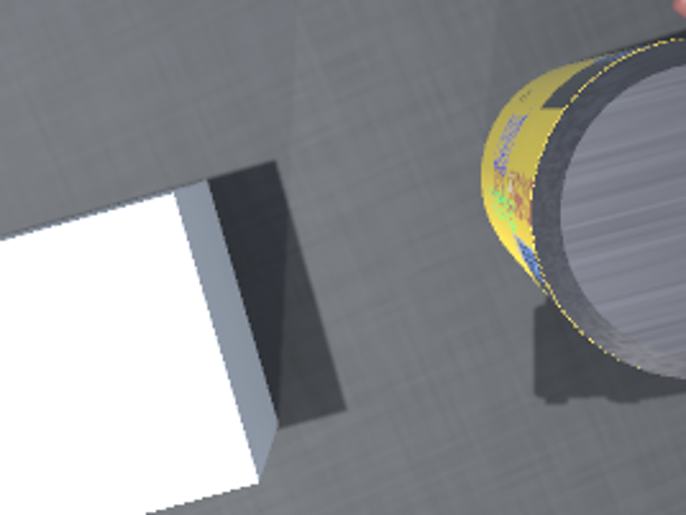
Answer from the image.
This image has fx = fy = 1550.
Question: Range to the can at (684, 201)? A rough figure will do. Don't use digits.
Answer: two hundred thirty-five millimetres

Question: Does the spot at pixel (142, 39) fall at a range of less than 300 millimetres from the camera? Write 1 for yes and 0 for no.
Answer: 0

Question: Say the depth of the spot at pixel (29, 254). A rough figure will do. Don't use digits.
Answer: three hundred twelve millimetres

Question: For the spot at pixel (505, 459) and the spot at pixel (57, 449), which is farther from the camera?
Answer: the spot at pixel (505, 459)

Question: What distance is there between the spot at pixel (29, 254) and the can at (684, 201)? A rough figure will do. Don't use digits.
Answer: one hundred thirty-eight millimetres

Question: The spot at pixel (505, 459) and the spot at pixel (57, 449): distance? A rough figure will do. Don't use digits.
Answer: one hundred fifteen millimetres

